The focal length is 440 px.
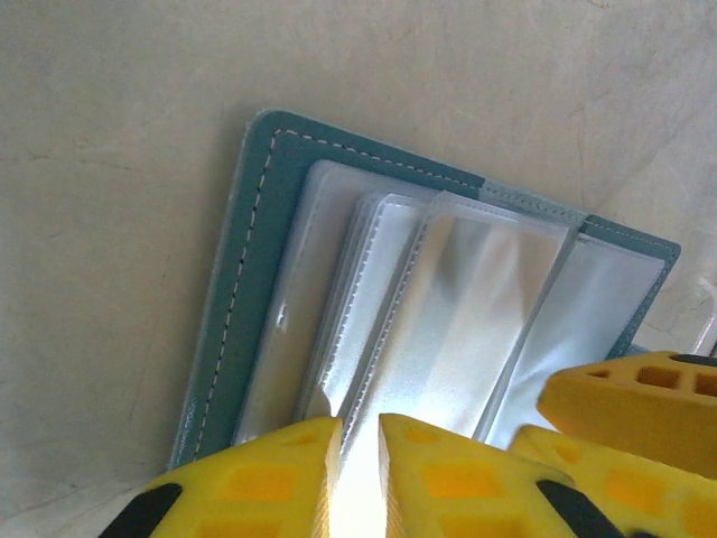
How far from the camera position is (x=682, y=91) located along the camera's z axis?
14.5cm

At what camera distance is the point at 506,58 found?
0.095 m

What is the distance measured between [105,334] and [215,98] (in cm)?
4.1

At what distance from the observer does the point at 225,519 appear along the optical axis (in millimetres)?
57

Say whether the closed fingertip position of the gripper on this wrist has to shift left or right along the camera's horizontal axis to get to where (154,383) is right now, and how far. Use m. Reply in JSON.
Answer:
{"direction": "left", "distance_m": 0.036}

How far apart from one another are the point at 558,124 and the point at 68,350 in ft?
0.392

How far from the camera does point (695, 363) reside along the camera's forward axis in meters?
0.124

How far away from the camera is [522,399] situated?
0.485ft

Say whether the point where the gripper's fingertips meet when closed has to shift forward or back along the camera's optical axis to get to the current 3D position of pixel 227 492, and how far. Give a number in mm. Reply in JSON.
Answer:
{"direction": "back", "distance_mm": 28}

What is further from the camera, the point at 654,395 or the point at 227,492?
the point at 654,395

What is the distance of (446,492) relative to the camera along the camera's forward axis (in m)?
0.070

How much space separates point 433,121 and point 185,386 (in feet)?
0.233

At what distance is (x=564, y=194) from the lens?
0.129 metres

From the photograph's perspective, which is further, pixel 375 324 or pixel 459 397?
pixel 459 397

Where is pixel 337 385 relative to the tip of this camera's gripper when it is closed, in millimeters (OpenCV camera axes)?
(-4, -10, 4)

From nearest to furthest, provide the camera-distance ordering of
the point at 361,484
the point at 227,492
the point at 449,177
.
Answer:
the point at 227,492 → the point at 449,177 → the point at 361,484

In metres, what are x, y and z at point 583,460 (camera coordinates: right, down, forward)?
(0.053, 0.043, 0.099)

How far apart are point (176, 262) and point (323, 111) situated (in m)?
0.035

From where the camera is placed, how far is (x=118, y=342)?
0.071 metres

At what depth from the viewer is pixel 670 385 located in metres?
0.123

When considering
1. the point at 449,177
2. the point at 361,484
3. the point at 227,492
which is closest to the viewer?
the point at 227,492

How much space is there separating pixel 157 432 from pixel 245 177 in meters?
0.051

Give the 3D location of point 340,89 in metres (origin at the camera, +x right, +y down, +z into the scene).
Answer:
(-0.002, -0.031, 0.076)

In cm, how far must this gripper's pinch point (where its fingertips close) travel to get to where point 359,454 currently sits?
2.7

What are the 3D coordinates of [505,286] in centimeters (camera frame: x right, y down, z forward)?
(4.4, 0.5, 12.4)

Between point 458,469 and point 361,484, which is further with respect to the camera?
point 361,484
